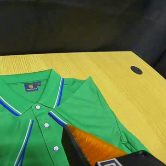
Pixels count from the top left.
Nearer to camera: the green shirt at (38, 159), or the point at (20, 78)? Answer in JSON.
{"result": "green shirt at (38, 159)"}
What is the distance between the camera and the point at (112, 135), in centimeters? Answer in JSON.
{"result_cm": 25.3}
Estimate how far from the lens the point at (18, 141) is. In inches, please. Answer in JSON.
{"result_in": 7.5}
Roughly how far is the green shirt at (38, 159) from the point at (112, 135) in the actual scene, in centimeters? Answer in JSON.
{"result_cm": 13.7}
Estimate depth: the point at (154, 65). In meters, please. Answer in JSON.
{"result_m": 0.843}
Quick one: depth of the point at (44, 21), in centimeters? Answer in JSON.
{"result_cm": 35.1}
